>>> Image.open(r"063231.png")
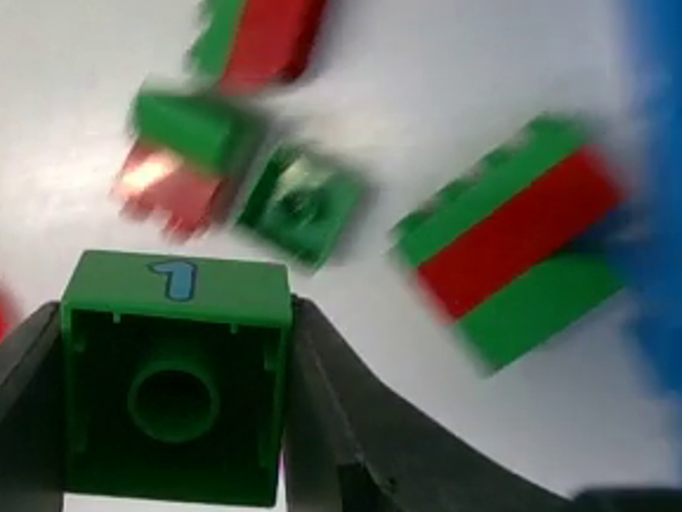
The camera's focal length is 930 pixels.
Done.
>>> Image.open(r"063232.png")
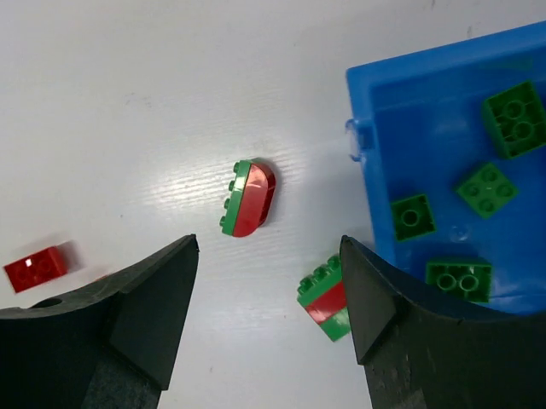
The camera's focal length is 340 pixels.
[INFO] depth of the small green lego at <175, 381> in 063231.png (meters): 0.138
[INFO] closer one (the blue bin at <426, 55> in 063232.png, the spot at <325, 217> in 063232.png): blue bin at <426, 55> in 063232.png
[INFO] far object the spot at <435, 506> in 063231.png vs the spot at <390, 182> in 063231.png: spot at <390, 182> in 063231.png
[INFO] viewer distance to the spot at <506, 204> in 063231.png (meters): 0.276
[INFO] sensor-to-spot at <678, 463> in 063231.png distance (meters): 0.309
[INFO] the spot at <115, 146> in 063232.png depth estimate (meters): 0.322
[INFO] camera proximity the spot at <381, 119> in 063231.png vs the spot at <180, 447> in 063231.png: spot at <180, 447> in 063231.png
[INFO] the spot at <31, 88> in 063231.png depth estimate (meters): 0.329
